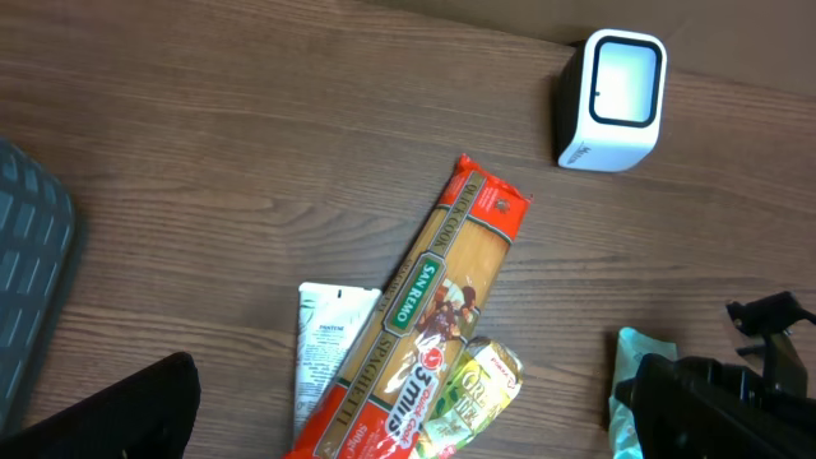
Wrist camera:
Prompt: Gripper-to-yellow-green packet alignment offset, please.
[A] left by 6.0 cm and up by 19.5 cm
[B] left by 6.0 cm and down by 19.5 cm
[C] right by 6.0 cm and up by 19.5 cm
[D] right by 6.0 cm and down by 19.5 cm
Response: [D] right by 6.0 cm and down by 19.5 cm

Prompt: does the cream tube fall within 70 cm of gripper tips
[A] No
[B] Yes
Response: [B] Yes

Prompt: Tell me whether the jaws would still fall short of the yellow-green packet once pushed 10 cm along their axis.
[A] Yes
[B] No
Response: [A] Yes

